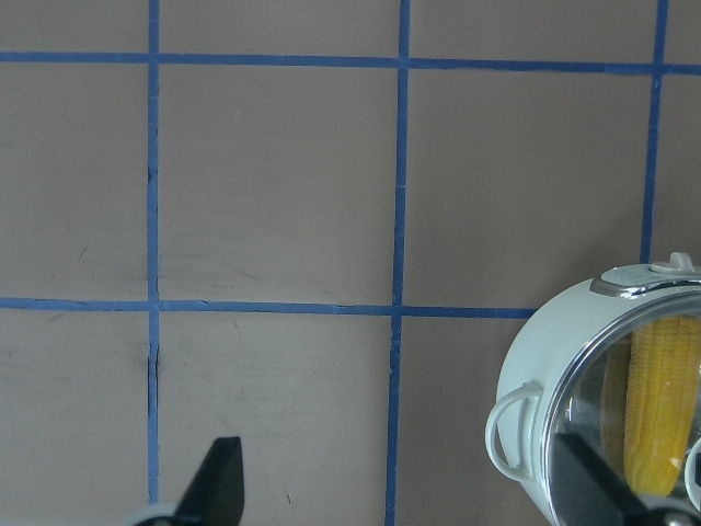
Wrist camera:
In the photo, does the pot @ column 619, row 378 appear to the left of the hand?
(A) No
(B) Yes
(A)

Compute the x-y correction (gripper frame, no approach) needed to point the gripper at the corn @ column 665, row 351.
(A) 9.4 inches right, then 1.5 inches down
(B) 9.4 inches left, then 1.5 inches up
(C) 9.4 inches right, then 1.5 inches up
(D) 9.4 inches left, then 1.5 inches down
(A)

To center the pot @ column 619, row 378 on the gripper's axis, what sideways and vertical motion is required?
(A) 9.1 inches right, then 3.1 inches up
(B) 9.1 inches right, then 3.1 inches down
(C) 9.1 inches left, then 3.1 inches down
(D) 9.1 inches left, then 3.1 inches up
(B)

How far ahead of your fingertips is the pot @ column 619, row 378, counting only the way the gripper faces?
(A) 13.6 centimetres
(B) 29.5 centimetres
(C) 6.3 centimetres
(B)

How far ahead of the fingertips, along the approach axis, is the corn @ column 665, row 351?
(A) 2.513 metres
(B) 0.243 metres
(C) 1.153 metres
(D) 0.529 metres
(B)

